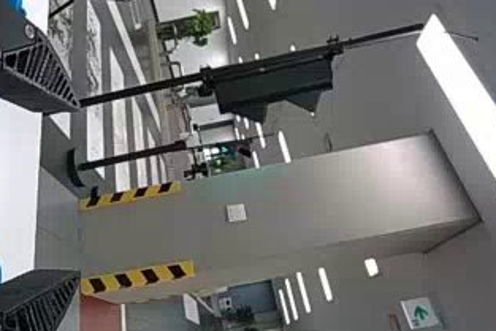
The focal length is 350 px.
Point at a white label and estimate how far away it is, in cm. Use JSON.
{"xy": [419, 308], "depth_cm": 286.4}
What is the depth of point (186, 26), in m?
9.202
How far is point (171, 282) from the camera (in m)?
2.530
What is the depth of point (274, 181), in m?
2.517
